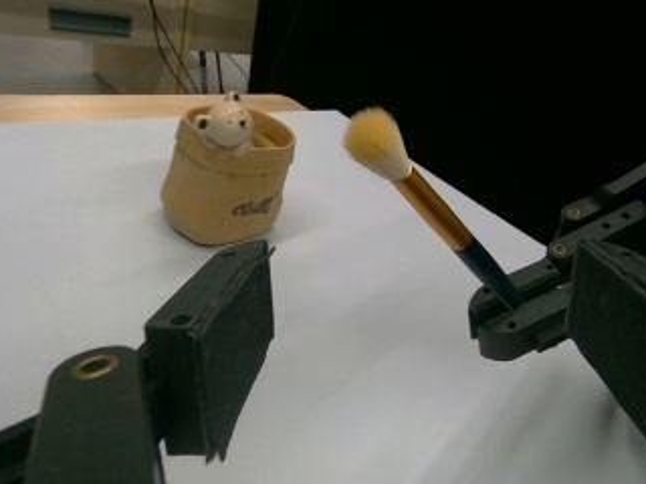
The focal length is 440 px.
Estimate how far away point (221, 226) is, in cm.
29.5
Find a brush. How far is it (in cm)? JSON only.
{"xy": [422, 198], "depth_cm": 11.3}
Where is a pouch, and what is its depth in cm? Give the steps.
Pixel: (229, 182)
Edge pixels: (172, 157), (283, 186)
Apparent span = √((283 − 172)² + (186 − 157)²) = 115 px
True span ≈ 7.4 cm
Depth = focal length × true span / apparent span = 440 × 7.4 / 115 = 28.3 cm
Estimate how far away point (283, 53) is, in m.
1.40
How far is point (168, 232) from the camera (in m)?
0.30
